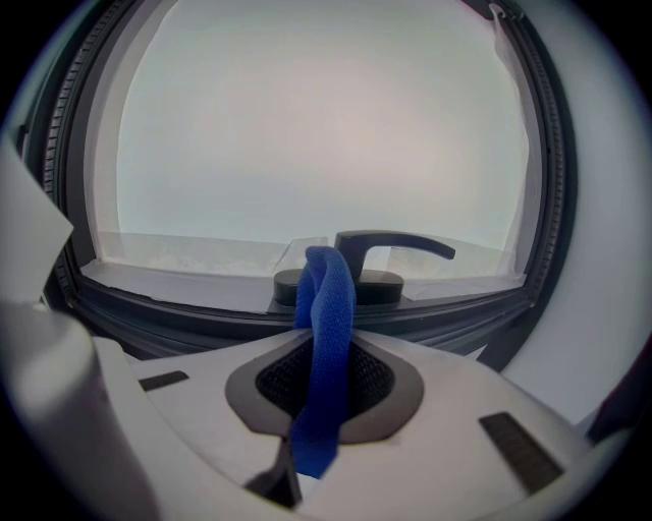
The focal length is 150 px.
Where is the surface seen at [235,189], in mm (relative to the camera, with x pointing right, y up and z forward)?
(-84, 60, 121)

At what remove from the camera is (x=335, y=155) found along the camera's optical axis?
0.12 m

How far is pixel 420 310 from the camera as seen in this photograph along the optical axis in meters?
0.13

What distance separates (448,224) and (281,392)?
0.738 ft

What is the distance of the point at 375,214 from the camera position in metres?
0.14

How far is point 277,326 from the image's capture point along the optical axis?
0.10 m

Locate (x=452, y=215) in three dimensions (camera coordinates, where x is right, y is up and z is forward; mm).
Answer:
(151, 49, 155)

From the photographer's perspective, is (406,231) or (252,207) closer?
(252,207)

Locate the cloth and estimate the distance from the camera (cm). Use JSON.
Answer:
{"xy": [328, 305], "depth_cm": 8.4}

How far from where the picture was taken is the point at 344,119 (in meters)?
0.11

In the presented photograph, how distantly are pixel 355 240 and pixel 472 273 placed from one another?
0.756 ft

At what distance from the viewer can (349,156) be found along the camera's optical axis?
124mm

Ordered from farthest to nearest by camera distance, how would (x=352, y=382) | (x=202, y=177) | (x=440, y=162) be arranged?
1. (x=440, y=162)
2. (x=202, y=177)
3. (x=352, y=382)

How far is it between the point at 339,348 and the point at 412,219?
0.14m

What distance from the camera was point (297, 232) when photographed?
0.14 m

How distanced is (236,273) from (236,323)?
0.215ft

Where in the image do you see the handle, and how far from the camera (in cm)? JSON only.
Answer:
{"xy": [395, 238], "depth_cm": 12.1}

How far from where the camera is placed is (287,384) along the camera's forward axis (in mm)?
67
